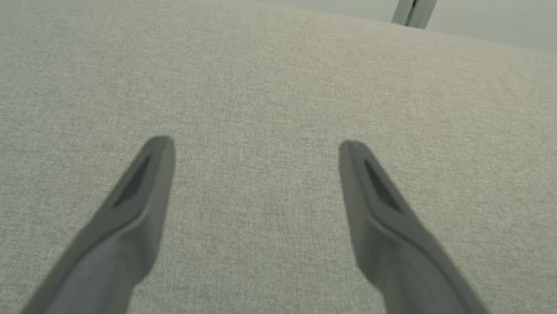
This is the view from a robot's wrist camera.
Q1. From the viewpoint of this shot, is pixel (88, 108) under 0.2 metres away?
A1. no

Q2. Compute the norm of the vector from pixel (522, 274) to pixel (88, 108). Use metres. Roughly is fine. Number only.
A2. 0.29

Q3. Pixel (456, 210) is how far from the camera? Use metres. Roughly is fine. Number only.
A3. 0.29

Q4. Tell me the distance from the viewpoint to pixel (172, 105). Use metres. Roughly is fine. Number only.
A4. 0.31

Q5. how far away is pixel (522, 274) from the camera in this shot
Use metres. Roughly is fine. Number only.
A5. 0.26

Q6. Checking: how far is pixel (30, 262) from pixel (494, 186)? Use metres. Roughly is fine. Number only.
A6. 0.29

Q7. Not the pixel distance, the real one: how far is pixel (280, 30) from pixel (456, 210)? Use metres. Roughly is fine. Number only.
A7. 0.25

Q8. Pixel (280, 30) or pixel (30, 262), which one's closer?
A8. pixel (30, 262)

